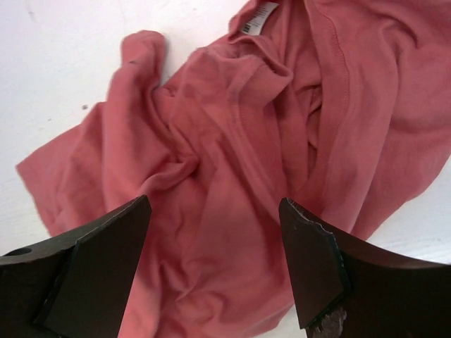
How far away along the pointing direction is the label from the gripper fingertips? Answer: About 175 mm
